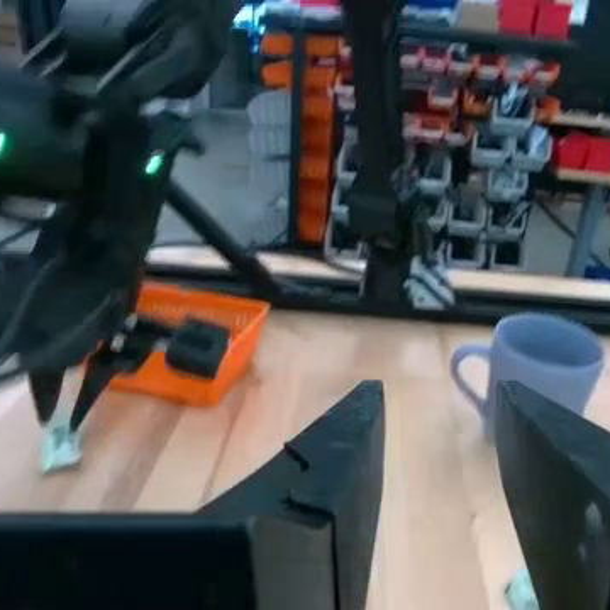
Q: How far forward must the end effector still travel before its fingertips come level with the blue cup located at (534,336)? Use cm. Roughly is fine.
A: 33
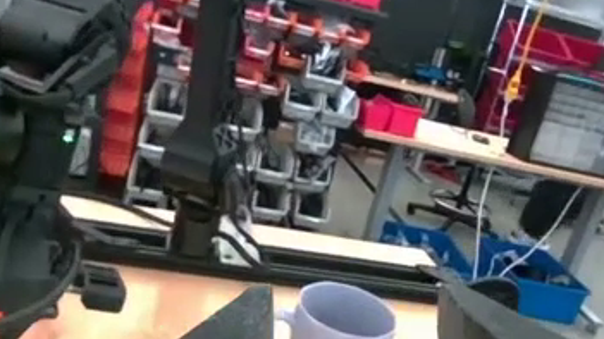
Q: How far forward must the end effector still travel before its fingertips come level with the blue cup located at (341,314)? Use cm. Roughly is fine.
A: 34
